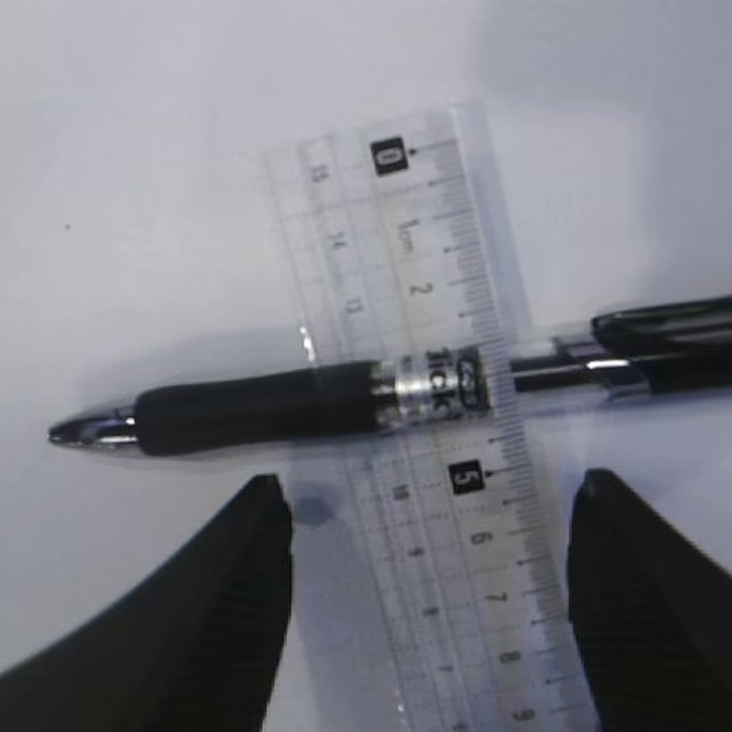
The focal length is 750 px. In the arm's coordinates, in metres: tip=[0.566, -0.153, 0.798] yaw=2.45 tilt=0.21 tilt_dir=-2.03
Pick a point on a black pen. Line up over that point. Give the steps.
Black pen: pixel (444, 383)
Spot straight below the gripper: (423, 493)
Gap right in the image ≈ 0.002 m
Gap up in the image ≈ 0.019 m
Image right, in the arm's axes = (cos(yaw), sin(yaw)) = (cos(2.45), sin(2.45)) = (-0.770, 0.638)
Image up, in the arm's axes = (-sin(yaw), cos(yaw)) = (-0.638, -0.770)
Move = gap right · image right + gap up · image up = 0.002 · (-0.770, 0.638) + 0.019 · (-0.638, -0.770) = (-0.014, -0.013) m
Goal = tip + move = (0.566, -0.153) + (-0.014, -0.013) = (0.552, -0.166) m
Length of the move = √((-0.014)² + (-0.013)²) = 0.019 m
Lined up to begin with (within 0.02 m)? 0.019 < 0.02, so yes
